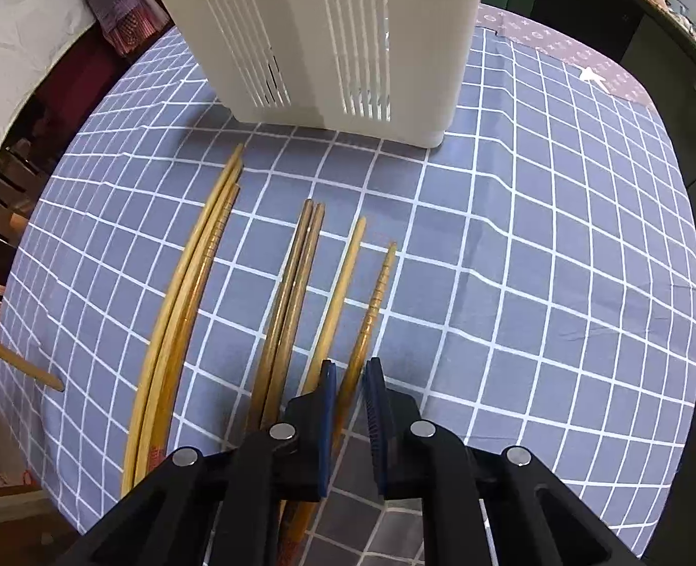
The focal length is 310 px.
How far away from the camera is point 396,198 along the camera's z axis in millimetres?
149

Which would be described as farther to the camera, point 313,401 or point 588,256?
point 588,256

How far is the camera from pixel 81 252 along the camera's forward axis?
0.17m

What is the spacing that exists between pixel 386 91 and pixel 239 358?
0.14 meters

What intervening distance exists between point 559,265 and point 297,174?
0.477ft

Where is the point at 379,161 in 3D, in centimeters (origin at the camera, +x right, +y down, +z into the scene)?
(1.7, -6.4, 15.6)

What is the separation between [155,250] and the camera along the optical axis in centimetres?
15.7

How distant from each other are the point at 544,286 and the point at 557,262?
0.02 m

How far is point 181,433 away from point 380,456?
4.37 inches

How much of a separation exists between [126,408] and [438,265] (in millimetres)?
184

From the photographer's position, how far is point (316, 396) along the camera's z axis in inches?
3.72

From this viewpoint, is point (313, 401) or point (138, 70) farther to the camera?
point (138, 70)

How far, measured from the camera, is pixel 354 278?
0.460 ft

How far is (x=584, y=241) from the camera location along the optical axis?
0.14m

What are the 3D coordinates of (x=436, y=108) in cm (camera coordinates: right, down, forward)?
(4.1, -8.1, 12.4)

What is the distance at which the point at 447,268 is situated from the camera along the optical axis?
0.450 feet

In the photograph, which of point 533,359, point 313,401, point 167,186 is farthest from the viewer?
point 167,186

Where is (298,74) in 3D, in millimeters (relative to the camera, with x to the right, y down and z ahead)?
(-24, -101, 125)

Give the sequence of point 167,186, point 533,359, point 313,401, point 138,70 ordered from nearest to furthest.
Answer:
point 313,401 → point 533,359 → point 167,186 → point 138,70

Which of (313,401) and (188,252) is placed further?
(188,252)

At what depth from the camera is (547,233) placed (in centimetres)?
13.8

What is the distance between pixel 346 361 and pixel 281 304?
1.51 inches

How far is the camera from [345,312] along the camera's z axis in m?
0.14
